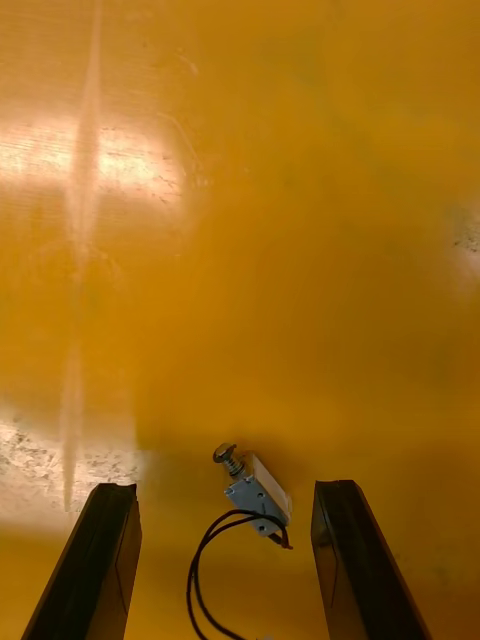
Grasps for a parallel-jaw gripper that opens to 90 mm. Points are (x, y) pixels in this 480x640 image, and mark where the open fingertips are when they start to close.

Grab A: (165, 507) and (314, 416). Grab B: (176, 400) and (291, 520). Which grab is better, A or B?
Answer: A

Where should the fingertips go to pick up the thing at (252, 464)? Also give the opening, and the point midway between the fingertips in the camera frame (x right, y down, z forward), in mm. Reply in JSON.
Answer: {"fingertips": [[214, 519], [310, 465]], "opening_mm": 34, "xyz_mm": [9, 55, 117]}

